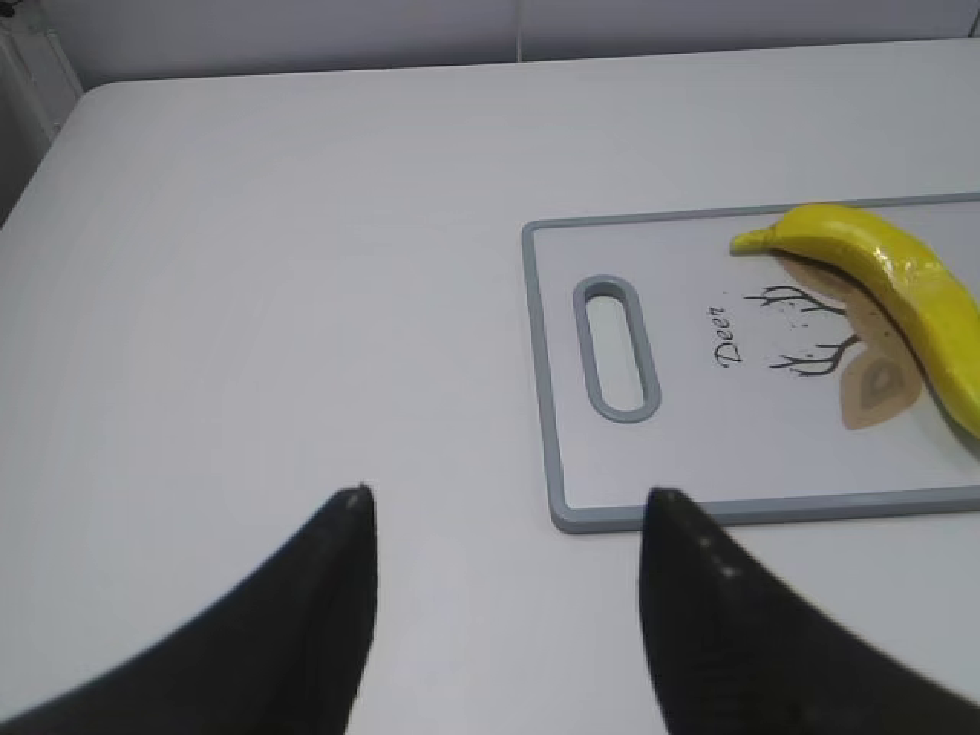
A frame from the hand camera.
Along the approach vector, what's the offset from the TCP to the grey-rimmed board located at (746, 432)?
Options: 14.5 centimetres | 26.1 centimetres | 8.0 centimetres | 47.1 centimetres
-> 26.1 centimetres
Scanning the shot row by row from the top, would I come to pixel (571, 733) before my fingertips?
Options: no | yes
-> no
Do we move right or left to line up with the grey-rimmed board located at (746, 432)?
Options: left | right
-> right
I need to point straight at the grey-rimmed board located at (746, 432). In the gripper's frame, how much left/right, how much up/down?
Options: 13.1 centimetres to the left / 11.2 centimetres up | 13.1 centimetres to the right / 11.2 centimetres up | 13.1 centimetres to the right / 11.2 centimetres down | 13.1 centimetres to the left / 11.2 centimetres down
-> 13.1 centimetres to the right / 11.2 centimetres down
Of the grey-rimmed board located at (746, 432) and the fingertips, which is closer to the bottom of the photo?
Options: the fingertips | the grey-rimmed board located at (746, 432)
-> the fingertips
